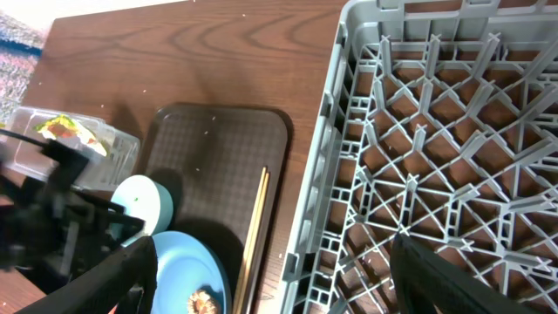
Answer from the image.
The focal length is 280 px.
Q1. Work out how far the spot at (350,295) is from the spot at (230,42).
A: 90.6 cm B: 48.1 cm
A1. B

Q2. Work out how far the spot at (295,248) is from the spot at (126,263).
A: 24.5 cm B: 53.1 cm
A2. A

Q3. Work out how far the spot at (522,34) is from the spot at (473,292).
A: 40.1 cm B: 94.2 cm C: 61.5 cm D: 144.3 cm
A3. A

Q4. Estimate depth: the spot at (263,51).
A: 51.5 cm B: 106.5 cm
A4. A

